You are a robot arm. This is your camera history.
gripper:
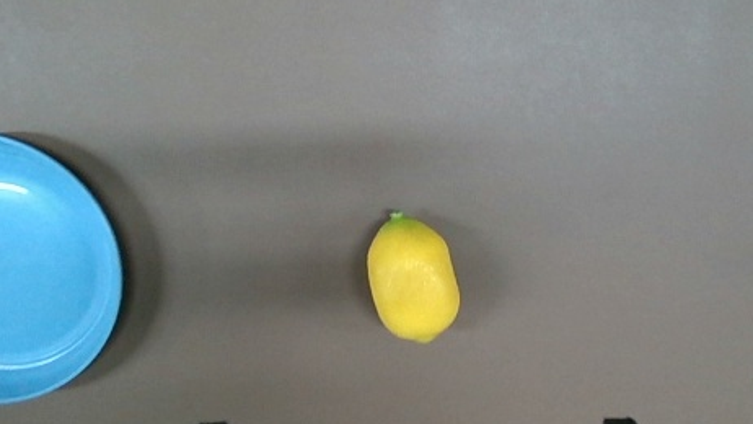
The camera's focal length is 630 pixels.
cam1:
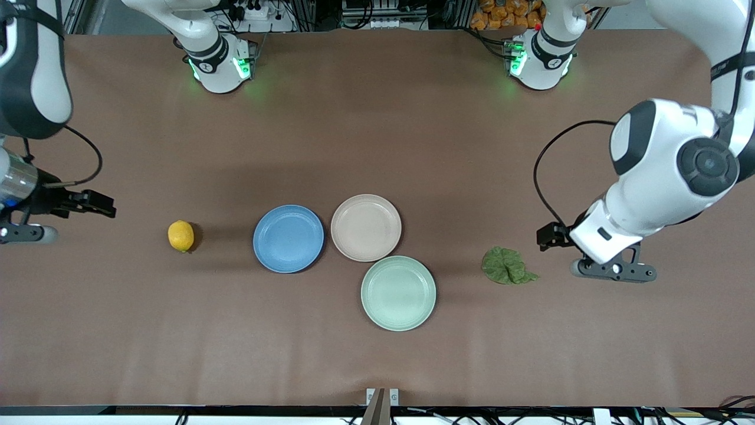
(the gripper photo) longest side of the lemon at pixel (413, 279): 9 centimetres
